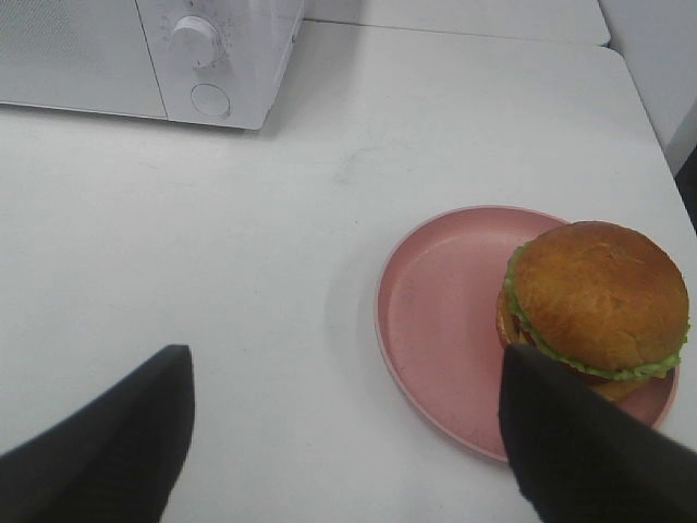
(1) if the hand moves 4.3 inches straight ahead, does it still fall short of the pink round plate near (436, 316)
Solution: Yes.
(2) how much left or right till im lined up with the pink round plate near (436, 316)
Report lengths in inches. Digits only. Count right as positive.
Solution: 2.7
(3) Straight-line distance, gripper fingertips to the burger near (594, 300)? Report lengths in inches. Digits only.
Solution: 9.1
